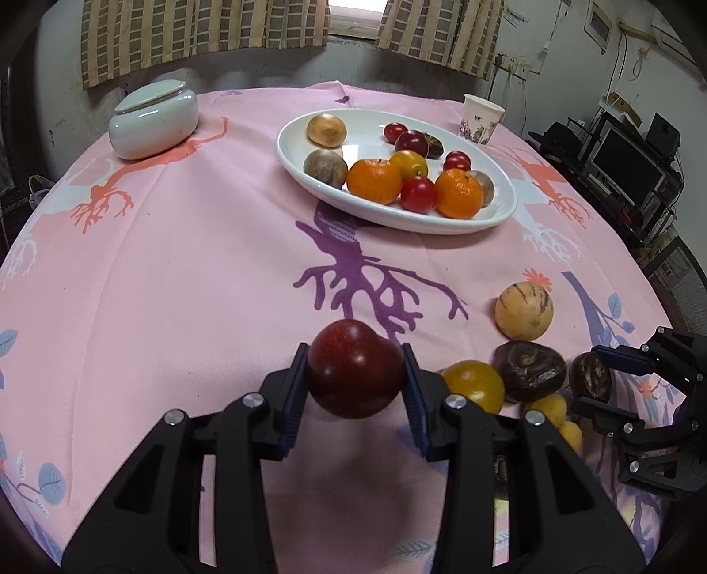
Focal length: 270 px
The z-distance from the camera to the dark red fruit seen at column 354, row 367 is 9 cm.
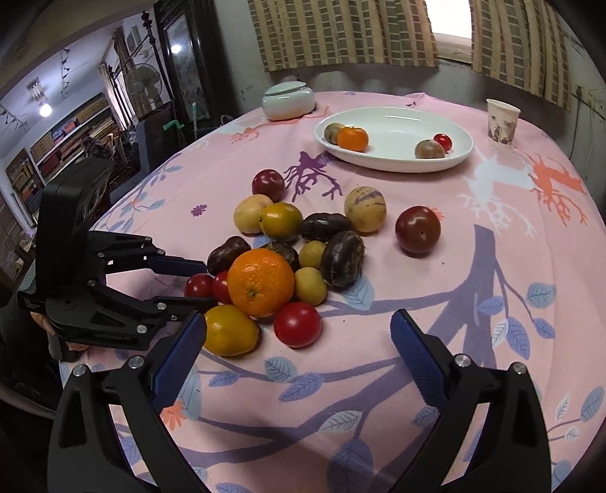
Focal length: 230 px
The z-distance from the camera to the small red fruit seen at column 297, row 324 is 14 cm.
